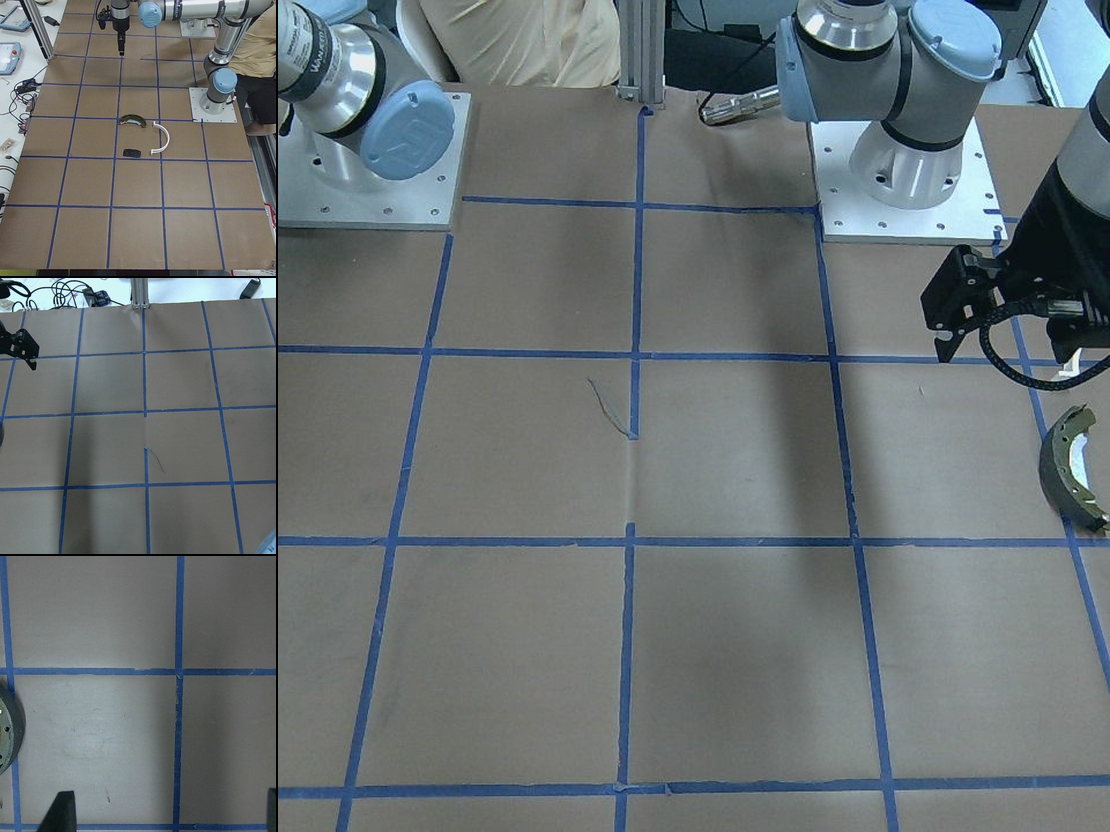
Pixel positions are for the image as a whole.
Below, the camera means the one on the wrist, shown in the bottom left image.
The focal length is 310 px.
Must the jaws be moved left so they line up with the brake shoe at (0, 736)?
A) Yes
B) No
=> A) Yes
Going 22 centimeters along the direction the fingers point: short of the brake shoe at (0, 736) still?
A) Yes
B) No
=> A) Yes
